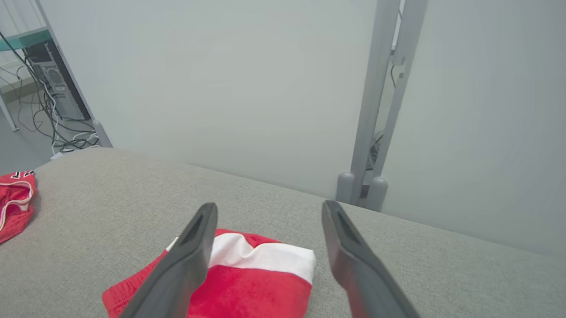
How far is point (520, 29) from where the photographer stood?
383 millimetres

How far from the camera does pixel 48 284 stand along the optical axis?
25.5 centimetres

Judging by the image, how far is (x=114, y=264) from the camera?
27.7cm

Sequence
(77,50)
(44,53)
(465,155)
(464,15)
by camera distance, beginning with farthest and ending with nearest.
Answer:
(44,53)
(77,50)
(465,155)
(464,15)

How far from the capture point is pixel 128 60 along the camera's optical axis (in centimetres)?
70.8

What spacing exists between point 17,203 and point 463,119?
28.24 inches

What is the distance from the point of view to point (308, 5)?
0.47 metres

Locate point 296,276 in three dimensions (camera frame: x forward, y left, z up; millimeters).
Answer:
(219, -12, -100)

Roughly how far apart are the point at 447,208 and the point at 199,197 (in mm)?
529

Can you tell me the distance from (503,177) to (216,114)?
0.64 m

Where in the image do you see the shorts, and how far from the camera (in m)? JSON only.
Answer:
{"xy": [255, 302], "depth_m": 0.208}

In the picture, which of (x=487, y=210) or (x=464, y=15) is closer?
(x=464, y=15)

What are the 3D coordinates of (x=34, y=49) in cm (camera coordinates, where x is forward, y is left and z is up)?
(95.0, 100.5, 44.9)

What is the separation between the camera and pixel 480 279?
284mm

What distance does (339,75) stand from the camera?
51.9 cm

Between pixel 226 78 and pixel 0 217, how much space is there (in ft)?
1.59

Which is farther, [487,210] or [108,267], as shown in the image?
[487,210]

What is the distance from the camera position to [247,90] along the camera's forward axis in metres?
0.62
